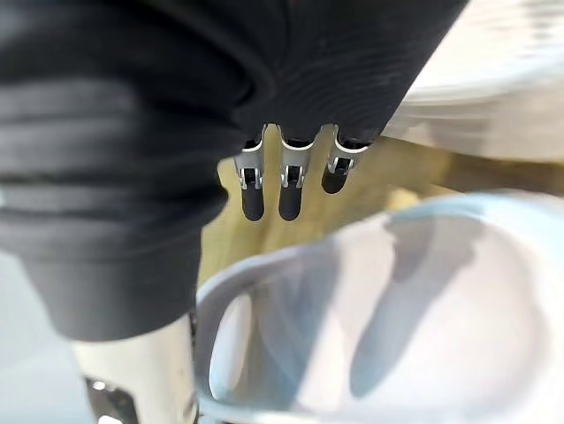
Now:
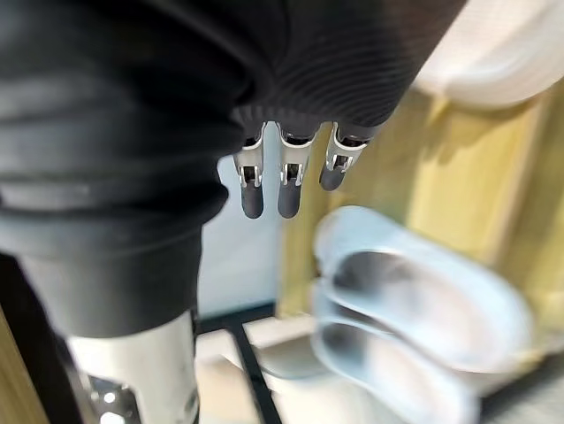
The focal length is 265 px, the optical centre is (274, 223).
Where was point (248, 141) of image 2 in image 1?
on the gripper
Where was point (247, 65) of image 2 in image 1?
on the gripper
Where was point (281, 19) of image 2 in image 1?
on the gripper
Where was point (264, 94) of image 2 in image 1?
on the gripper
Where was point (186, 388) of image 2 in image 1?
on the gripper
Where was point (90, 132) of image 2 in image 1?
on the gripper
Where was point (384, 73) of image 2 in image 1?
on the gripper
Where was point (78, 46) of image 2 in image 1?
on the gripper
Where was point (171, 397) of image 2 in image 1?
on the gripper
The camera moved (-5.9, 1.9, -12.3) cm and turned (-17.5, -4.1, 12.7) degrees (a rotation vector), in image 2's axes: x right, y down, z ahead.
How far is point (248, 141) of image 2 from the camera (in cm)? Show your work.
Match in image 1: it moves with the camera, so can't triangulate
Estimated depth ≈ 11.4 cm
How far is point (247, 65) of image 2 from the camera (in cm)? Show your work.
Match in image 1: it moves with the camera, so can't triangulate
Estimated depth ≈ 4.9 cm
